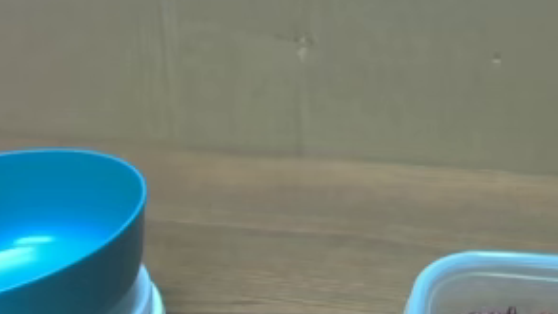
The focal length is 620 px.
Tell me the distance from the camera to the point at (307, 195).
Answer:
579 mm
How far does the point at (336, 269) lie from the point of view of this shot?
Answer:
462 mm
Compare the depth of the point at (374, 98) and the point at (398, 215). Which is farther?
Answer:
the point at (374, 98)
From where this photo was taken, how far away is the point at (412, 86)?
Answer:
601 mm
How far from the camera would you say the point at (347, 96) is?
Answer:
626 mm
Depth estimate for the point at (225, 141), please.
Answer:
689 mm
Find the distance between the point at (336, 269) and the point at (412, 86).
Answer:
226 mm
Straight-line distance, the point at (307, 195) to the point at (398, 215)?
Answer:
92 mm
